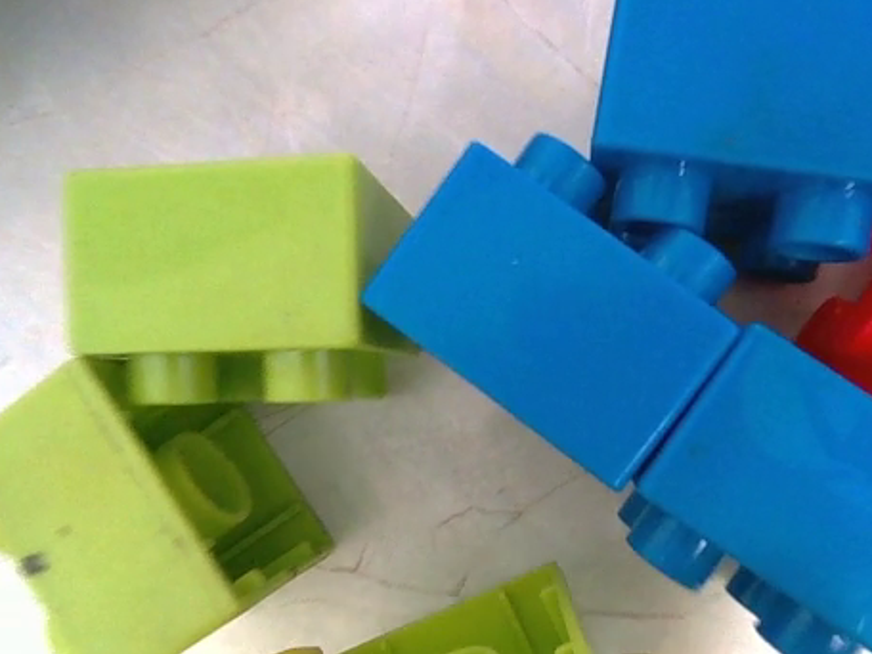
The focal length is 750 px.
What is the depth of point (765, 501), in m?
0.07
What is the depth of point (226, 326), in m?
0.07
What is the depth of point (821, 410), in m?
0.07
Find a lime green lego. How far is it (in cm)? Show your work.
Pixel: (218, 274)
Endpoints: (68, 285), (368, 276)
Size in pixels = sqrt((368 - 68)**2 + (285 - 276)**2) = 300 px
Physical size ~ 3.2 cm
Depth = focal length * physical size / size in pixels = 750 * 3.2 / 300 = 8.0 cm
